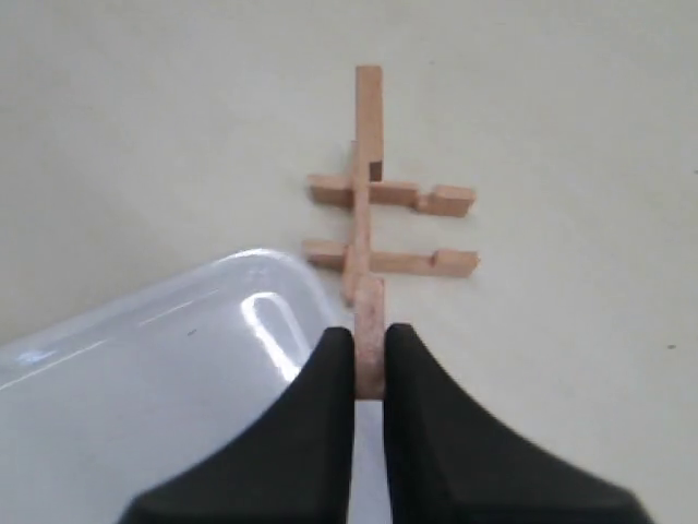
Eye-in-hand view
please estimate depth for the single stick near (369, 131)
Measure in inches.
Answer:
5.2 in
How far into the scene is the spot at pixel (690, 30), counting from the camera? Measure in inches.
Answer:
11.9 in
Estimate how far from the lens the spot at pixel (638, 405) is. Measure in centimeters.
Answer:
23.4 cm
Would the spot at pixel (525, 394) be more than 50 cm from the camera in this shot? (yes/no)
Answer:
No
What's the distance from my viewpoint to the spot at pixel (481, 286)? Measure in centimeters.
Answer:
24.6 cm
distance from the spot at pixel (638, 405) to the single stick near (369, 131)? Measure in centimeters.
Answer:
18.6 cm
